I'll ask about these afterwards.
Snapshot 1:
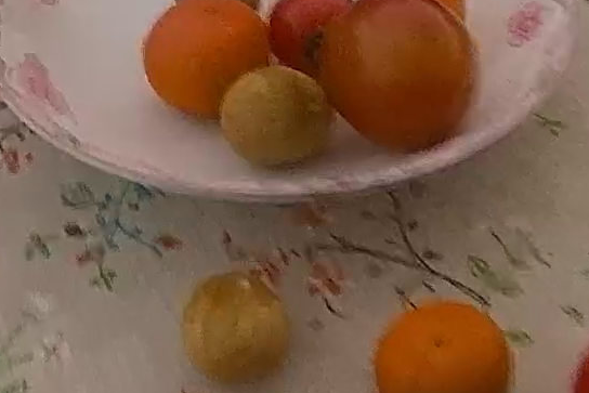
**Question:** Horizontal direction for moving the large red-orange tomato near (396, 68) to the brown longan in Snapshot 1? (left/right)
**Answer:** left

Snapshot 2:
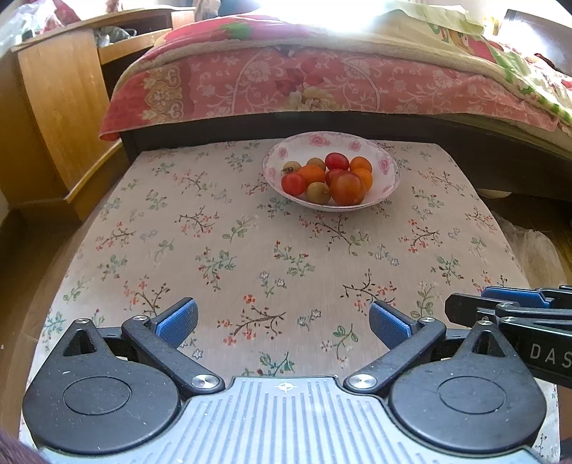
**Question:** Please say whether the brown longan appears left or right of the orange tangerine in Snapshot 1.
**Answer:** left

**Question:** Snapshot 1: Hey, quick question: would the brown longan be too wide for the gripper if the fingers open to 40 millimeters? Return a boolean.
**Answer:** false

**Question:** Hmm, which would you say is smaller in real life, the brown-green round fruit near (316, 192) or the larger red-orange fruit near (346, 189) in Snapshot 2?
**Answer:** brown-green round fruit

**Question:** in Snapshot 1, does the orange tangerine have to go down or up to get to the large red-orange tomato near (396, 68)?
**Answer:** up

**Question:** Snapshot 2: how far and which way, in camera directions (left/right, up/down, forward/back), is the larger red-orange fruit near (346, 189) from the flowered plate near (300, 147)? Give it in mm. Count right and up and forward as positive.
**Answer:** 44, -85, -103

